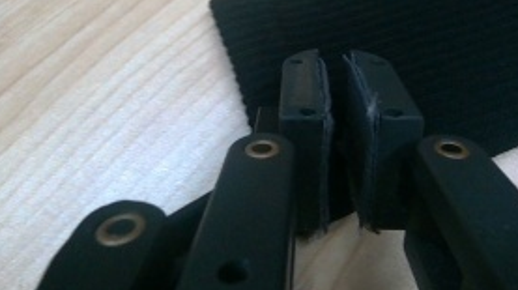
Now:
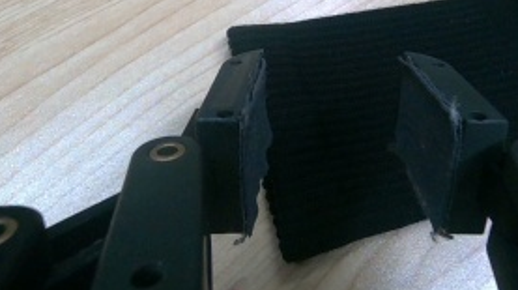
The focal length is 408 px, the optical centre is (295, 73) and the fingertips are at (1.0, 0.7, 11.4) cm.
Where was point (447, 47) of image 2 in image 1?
out of view
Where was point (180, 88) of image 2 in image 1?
[168, 64]
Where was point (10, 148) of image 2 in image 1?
[14, 139]
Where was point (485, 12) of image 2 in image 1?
out of view
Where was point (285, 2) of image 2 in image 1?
out of view
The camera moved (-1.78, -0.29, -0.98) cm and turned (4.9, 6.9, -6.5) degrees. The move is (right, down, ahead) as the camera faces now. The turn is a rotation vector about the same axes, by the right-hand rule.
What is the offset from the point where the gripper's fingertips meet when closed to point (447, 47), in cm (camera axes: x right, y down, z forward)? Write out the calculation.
In image 1: out of view, so can't triangulate
Depth ≈ 14.8 cm
Right of the camera = (x - centre x) * depth / focal length = (447 - 295) * 14.8 / 408 = 5.5 cm
Down from the camera = (y - centre y) * depth / focal length = (47 - 73) * 14.8 / 408 = -0.9 cm
Offset = (right, down, depth) - fingertips = (5.5, -0.9, 14.8) - (1.0, 0.7, 11.4) = (4.5, -1.6, 3.4) cm
Is that point where the fingertips would close? no
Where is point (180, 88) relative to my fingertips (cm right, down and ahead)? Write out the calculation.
In image 1: (168, 64)
Lens distortion: small
With the camera's turn undone = (168, 64) rotated by (-4.9, -6.9, 6.5) degrees = (112, 81)
Shift in x = 112 - 180 = -68 px
Pixels from centre = 112 - 295 = -183 px
Depth = (focal length * move right - pixels from centre * move ahead) / shift = (408 * (-1.78) - (-183) * (-0.98)) / (-68) = (-726.24 - 179.34) / (-68) = -905.58 / (-68) = 13.3 cm
Right of the camera = (x - centre x) * depth / focal length = (180 - 295) * 13.3 / 408 = -3.7 cm
Down from the camera = (y - centre y) * depth / focal length = (88 - 73) * 13.3 / 408 = 0.5 cm
Offset = (right, down, depth) - fingertips = (-3.7, 0.5, 13.3) - (1.0, 0.7, 11.4) = (-4.7, -0.2, 1.9) cm
Is that point where the fingertips would close? no
